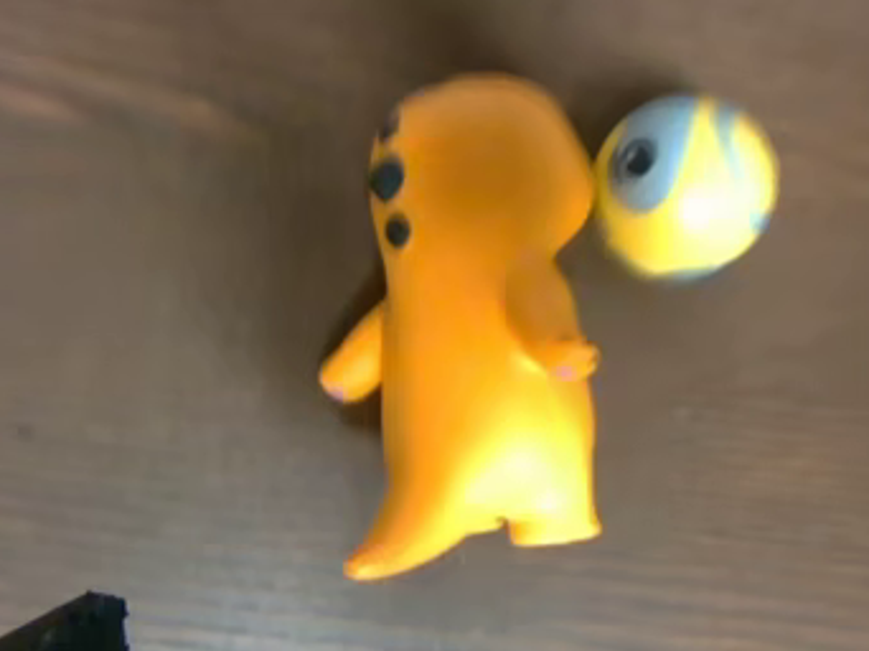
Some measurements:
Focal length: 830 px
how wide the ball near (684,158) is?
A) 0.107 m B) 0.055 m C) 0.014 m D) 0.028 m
B)
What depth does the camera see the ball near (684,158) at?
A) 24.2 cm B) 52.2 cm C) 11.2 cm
A)
